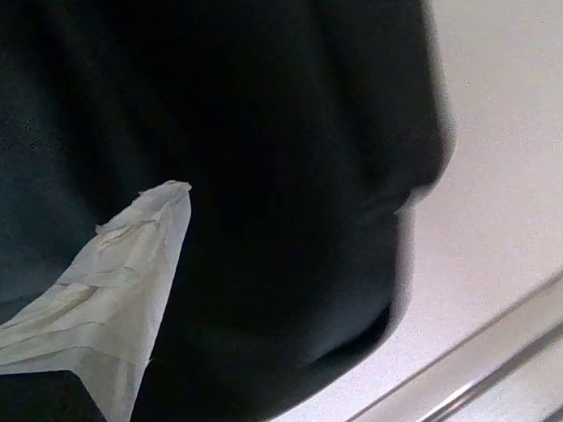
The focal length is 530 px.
Question: Estimate the camera's range to the surface at 454,108.
Answer: About 26.2 cm.

Question: Depth estimate for the surface at 433,354, please.
Answer: About 26.3 cm.

Question: What depth would a depth sensor at the camera report for the surface at 471,420?
Answer: About 26.5 cm.

Question: For the log: distance between the surface at 454,108 and the surface at 322,415?
Answer: About 16.9 cm.

Question: I need the actual distance from the surface at 433,354 to the surface at 477,22, not the on-screen one.
Answer: About 17.2 cm.

Question: The surface at 404,410 is how far from the camera?
Answer: About 26.3 cm.

Question: Distance of the surface at 477,22 from the lens?
Answer: About 26.3 cm.

